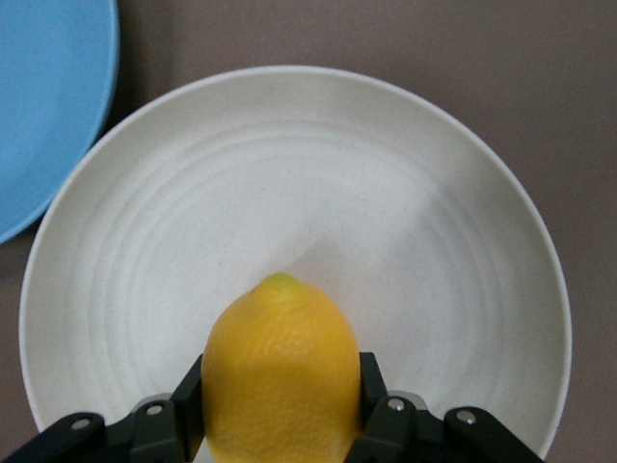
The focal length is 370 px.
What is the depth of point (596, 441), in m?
0.18
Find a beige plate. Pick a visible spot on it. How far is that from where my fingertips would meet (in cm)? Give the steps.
Where the fingertips would meet: at (286, 368), depth ≈ 16.4 cm
Beige plate: at (386, 212), depth ≈ 15.9 cm
Ahead = object depth − fingertip depth = 15.9 − 16.4 = -0.5 cm
Right of the fingertips ≈ 4.3 cm
Down from the fingertips ≈ -6.8 cm
Total distance = √(ahead² + right² + down²) = √((-0.5)² + 4.3² + (-6.8)²) = 8.1 cm
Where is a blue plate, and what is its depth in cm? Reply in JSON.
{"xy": [39, 106], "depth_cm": 16.4}
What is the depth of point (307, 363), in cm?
13.1
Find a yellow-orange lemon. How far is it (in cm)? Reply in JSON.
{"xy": [280, 376], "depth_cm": 12.9}
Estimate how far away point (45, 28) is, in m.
0.16
